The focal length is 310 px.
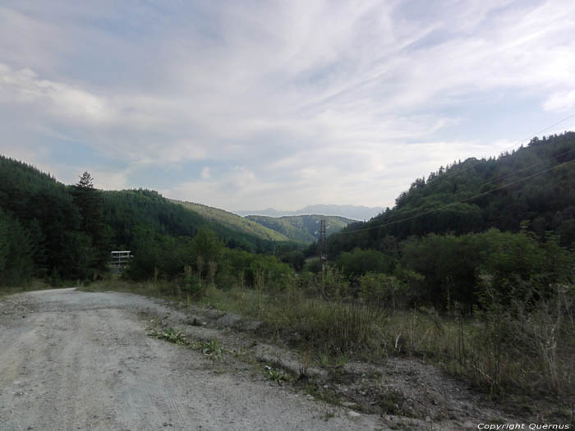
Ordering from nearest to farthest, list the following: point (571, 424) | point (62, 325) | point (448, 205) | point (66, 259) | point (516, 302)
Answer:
point (571, 424) < point (516, 302) < point (62, 325) < point (66, 259) < point (448, 205)

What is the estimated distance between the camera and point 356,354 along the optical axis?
5.21 m

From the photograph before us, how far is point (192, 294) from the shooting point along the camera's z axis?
12422 millimetres

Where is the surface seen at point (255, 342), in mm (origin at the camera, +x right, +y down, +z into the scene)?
(-643, 2522, 6203)

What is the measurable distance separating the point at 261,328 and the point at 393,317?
2871 mm

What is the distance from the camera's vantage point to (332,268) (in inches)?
300

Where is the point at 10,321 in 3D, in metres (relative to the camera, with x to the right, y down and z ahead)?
(-7.55, 2.89, 8.53)

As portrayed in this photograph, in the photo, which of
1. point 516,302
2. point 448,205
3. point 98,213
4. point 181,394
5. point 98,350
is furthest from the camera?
point 448,205

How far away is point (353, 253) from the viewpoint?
2349 inches

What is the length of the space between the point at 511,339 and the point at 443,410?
227cm

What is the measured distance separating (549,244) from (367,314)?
8340 millimetres

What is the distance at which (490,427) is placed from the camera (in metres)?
3.09

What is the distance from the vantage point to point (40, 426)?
3.09m

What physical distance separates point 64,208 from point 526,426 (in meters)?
44.5

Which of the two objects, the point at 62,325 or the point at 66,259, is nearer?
the point at 62,325

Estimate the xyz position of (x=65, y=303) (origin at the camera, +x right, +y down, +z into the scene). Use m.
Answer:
(-8.92, 3.53, 12.57)

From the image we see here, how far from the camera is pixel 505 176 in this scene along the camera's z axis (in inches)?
2746

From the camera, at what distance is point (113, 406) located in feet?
11.6

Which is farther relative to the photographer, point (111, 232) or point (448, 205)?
point (448, 205)

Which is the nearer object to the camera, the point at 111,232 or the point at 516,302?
the point at 516,302

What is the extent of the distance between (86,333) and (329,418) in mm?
6328

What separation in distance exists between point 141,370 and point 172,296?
8884 millimetres

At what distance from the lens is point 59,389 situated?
4.01m
